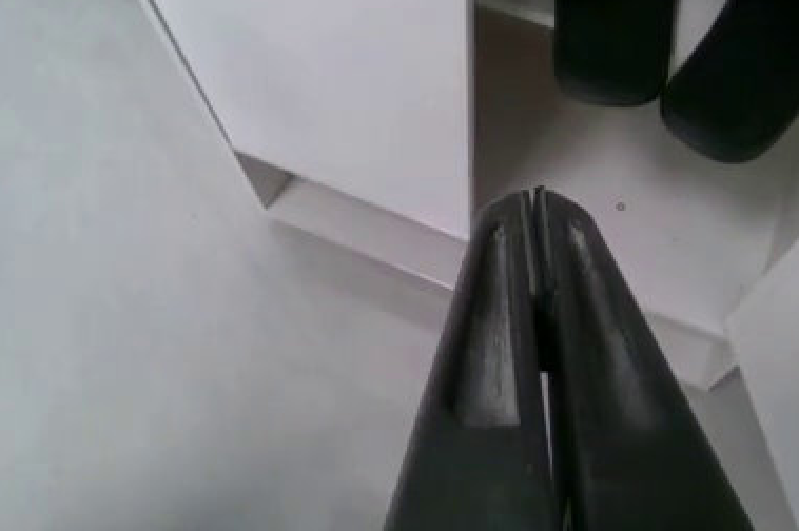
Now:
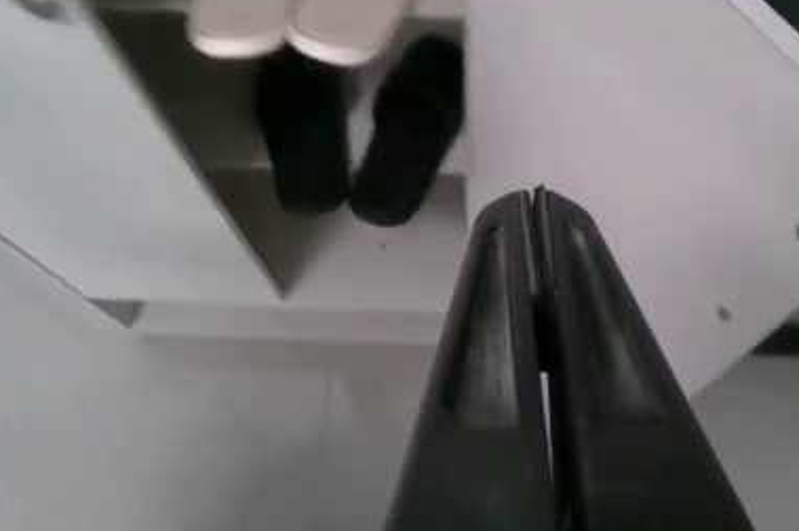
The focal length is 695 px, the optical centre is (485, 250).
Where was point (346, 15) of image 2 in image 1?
out of view
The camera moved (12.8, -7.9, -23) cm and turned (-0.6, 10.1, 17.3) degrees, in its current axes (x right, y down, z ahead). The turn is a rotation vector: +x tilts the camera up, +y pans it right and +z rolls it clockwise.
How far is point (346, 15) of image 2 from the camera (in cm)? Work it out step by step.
In image 1: out of view, so can't triangulate
Estimated depth ≈ 49.8 cm
